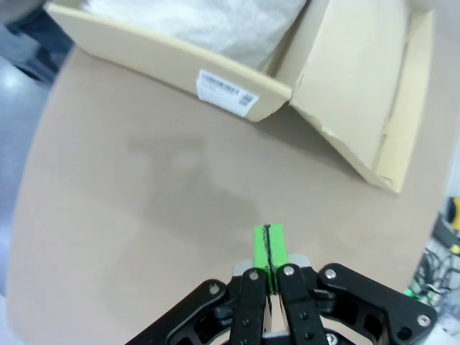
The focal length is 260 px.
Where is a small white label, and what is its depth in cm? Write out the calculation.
Position in the image: (218, 91)
Edges: (196, 82), (251, 107)
Apparent span = sqrt((251 - 196)^2 + (107 - 82)^2) = 60 px
Real span ≈ 5.1 cm
Depth = focal length * real span / apparent span = 260 * 5.1 / 60 = 22.1 cm
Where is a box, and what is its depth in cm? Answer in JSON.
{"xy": [350, 65], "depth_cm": 21.0}
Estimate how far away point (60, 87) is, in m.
0.251
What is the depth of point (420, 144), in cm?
33.3
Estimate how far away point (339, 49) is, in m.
0.191
